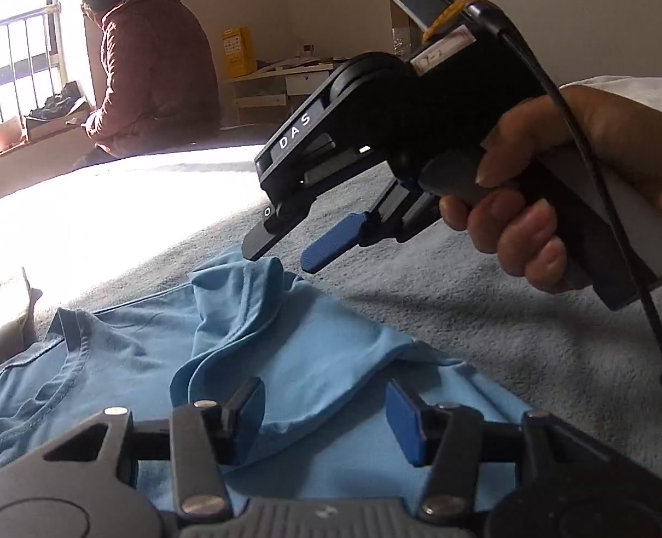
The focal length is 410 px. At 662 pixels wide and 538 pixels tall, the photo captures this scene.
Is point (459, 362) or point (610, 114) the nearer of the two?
point (610, 114)

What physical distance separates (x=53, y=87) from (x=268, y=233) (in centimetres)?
276.1

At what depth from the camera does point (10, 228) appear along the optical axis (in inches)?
23.68

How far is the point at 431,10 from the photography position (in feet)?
0.572

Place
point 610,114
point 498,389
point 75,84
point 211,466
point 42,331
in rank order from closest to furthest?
point 211,466, point 610,114, point 498,389, point 42,331, point 75,84

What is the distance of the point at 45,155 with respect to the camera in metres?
1.597

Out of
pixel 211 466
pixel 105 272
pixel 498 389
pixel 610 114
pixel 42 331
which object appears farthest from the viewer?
pixel 105 272

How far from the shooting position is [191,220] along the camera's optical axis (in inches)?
18.10

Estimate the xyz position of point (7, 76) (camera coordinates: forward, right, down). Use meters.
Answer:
(1.764, -2.027, -1.262)

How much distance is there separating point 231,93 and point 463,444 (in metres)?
2.304

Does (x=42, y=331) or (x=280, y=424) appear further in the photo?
(x=42, y=331)

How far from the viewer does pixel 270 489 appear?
151mm

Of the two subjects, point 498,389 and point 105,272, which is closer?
point 498,389

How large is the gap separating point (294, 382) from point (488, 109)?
164 millimetres

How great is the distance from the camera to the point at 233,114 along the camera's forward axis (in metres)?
2.111

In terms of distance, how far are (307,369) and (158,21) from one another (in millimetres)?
1189

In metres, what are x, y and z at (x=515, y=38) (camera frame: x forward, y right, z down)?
(0.133, 0.074, -0.093)

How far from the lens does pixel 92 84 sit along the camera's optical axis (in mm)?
1614

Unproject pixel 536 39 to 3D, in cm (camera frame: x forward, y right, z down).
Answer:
(133.9, 84.3, -95.6)

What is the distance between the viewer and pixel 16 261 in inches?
17.16

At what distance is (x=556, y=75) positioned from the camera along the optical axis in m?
1.349

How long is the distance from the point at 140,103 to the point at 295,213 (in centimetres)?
107.2

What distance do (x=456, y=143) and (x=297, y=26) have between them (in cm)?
249.6
